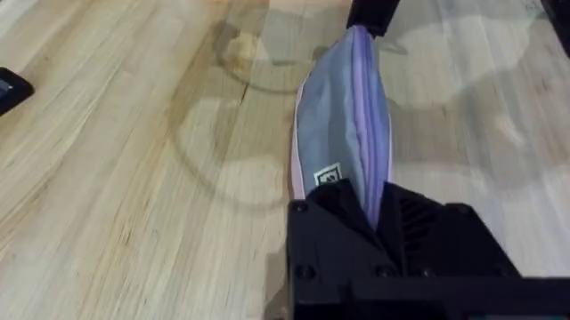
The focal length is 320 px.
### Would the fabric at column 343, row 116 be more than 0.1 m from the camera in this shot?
yes

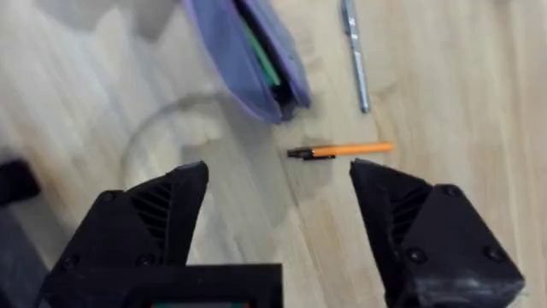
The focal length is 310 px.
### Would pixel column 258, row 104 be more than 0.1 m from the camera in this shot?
yes

